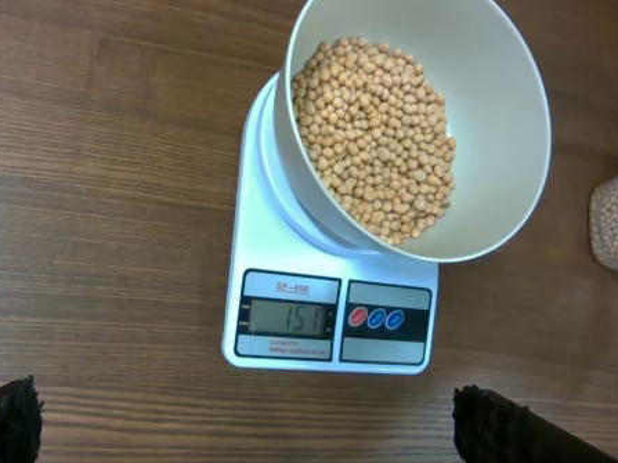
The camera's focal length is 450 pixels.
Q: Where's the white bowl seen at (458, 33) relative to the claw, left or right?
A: From what I can see, right.
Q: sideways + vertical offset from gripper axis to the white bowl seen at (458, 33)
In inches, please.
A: It's 4.9 in to the right and 2.8 in up.
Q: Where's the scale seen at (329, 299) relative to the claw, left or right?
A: From what I can see, right.
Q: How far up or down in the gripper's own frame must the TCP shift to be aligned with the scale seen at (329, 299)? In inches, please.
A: The TCP, moving up or down in the gripper's own frame to center on the scale seen at (329, 299), needs to go 3.4 in down.
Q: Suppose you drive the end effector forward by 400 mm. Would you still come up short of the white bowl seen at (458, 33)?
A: no
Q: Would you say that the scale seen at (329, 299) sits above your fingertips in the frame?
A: Yes.
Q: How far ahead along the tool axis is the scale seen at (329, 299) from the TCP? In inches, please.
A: The scale seen at (329, 299): 7.1 in.
